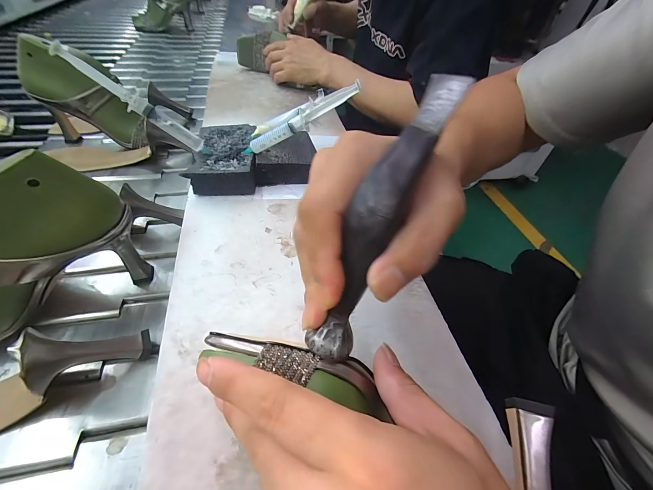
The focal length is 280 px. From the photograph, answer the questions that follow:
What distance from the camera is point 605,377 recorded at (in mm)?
254

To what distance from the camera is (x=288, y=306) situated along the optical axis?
26.7cm

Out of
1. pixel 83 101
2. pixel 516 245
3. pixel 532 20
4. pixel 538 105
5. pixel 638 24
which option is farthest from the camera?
pixel 516 245

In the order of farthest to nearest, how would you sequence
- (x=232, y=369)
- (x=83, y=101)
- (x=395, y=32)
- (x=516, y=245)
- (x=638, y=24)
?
(x=516, y=245) → (x=395, y=32) → (x=83, y=101) → (x=638, y=24) → (x=232, y=369)

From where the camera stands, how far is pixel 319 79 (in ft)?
1.920

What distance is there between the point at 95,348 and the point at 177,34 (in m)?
1.313

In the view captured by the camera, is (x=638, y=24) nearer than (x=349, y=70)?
Yes

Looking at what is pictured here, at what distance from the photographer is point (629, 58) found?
214 millimetres

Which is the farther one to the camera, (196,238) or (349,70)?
(349,70)

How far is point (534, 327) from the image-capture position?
44.5 centimetres

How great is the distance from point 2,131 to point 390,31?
76.7 cm

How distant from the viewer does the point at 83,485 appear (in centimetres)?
21.2

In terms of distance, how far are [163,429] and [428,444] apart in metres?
0.182

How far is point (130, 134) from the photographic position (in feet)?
1.654

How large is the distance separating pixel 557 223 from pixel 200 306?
66.96 inches

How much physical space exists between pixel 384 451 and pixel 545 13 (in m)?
1.649

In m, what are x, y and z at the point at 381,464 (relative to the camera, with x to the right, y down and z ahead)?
(0.018, 0.072, 0.093)

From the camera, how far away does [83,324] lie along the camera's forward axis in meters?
0.294

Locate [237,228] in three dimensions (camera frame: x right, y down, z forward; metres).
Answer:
(-0.103, -0.019, 0.326)

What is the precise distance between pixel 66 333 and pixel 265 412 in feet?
0.961

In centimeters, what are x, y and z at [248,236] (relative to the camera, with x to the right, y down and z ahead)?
(-8.9, -1.0, 32.1)

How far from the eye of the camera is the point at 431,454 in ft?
0.335

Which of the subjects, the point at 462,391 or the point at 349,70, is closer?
the point at 462,391
